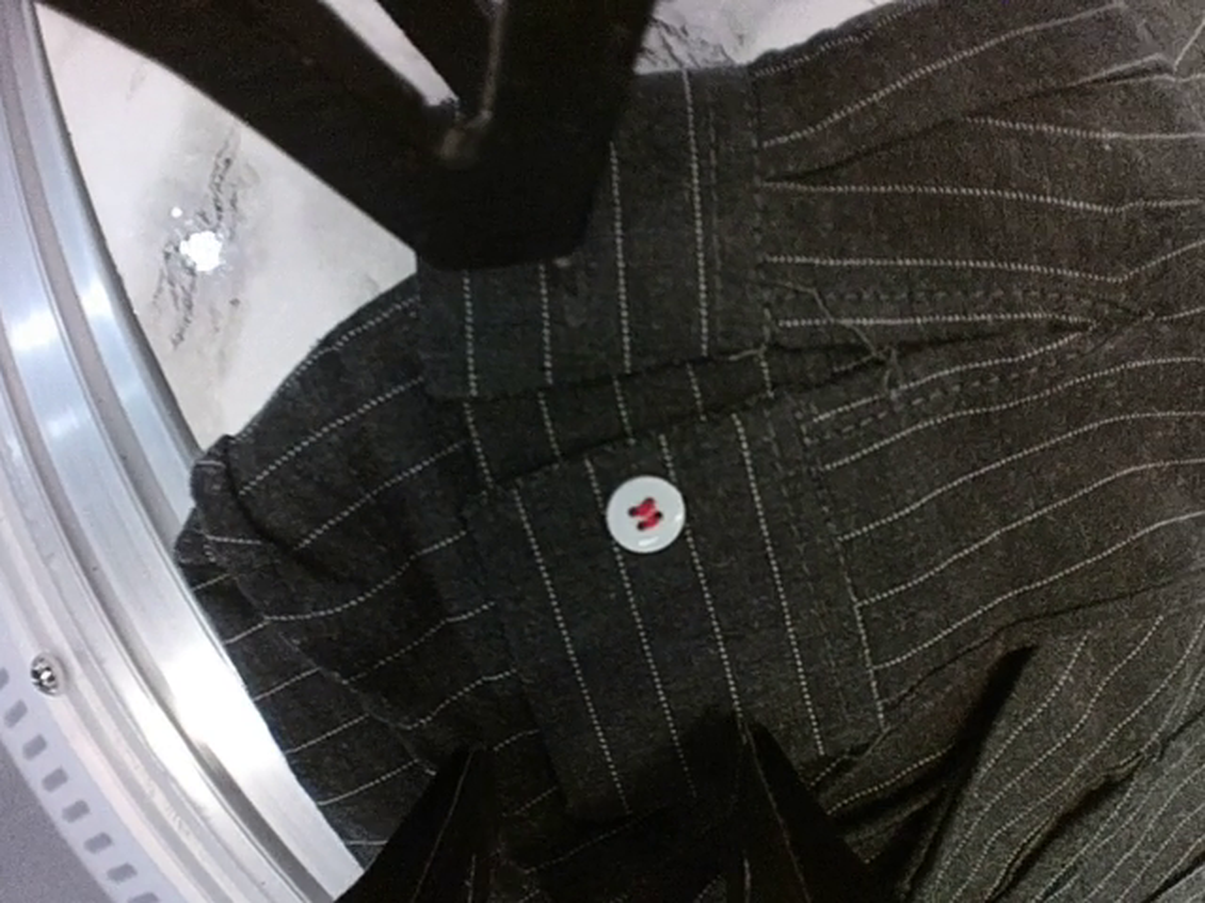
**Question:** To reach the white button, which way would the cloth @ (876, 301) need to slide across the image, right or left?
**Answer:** left

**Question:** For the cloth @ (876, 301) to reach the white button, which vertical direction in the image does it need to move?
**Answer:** down

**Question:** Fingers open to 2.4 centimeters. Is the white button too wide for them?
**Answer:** no

